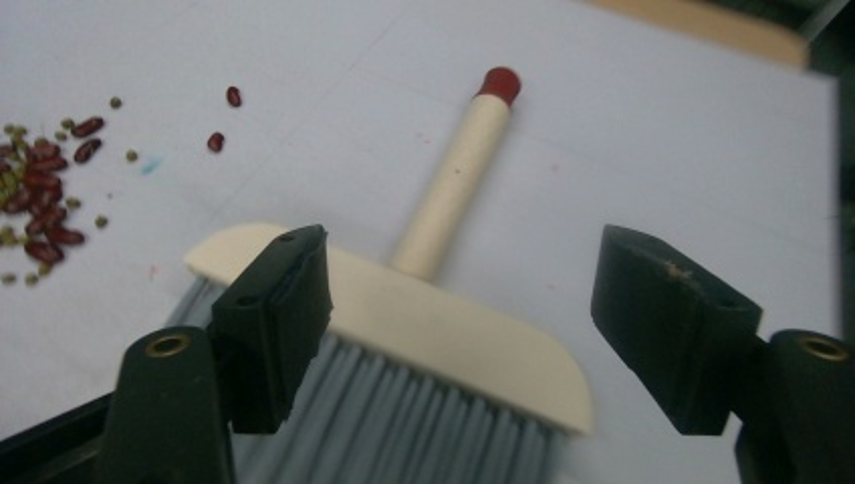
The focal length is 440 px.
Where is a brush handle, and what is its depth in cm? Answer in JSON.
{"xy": [422, 247], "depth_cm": 20.2}
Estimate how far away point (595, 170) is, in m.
0.240
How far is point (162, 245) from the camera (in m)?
0.194
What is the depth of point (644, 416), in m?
0.175
